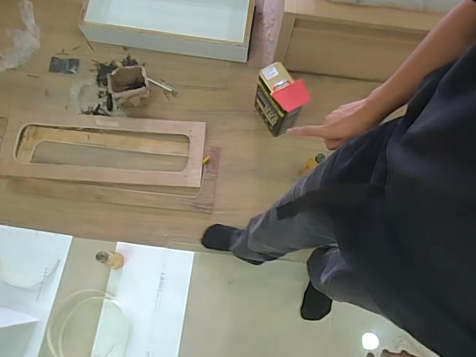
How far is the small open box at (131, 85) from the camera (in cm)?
143.1
